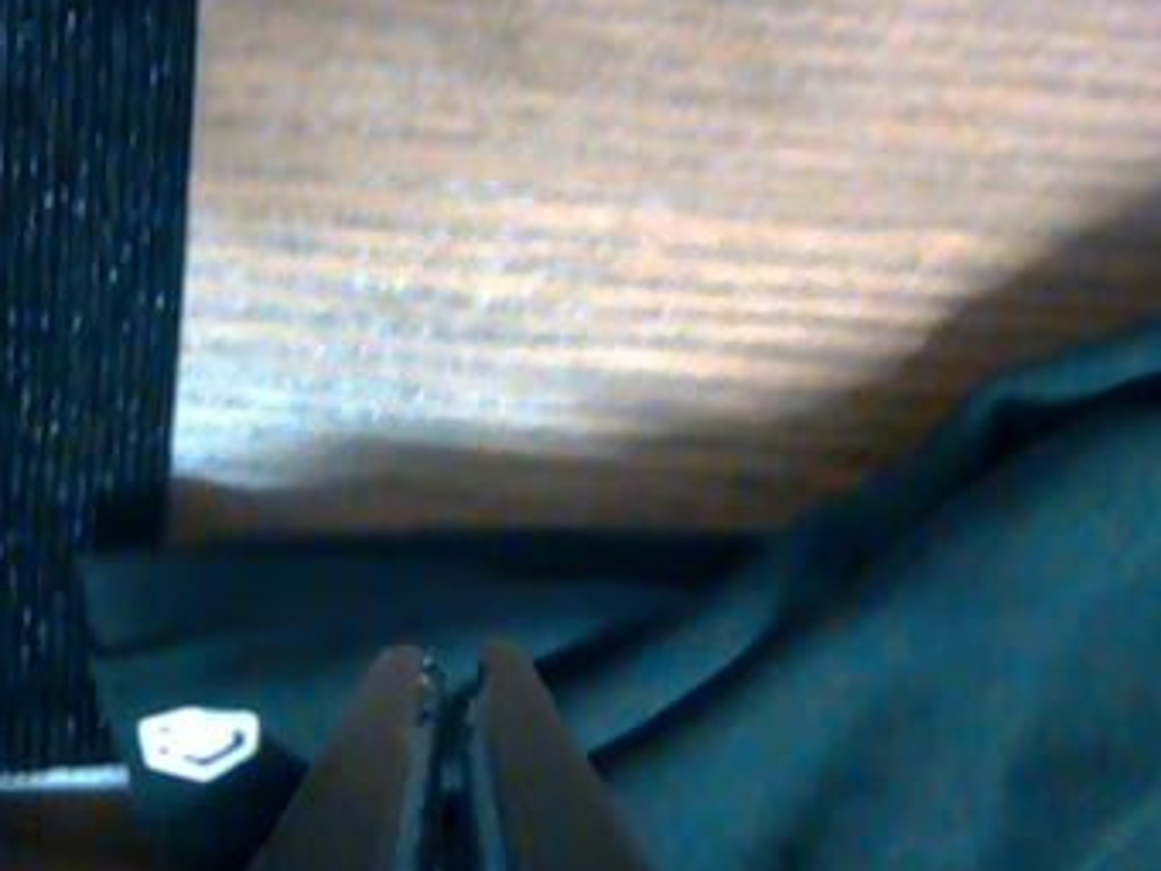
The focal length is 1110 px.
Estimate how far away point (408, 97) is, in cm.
18.2
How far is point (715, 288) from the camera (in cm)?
19.3
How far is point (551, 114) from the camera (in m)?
0.185
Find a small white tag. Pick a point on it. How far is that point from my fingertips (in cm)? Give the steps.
Where the fingertips would meet: at (421, 698), depth ≈ 9.5 cm
Small white tag: at (199, 742), depth ≈ 18.0 cm
Forward = object depth − fingertip depth = 18.0 − 9.5 = 8.5 cm
Right of the fingertips ≈ -3.7 cm
Down from the fingertips ≈ 3.7 cm
Total distance = √(forward² + right² + down²) = √(8.5² + (-3.7)² + 3.7²) = 10.0 cm
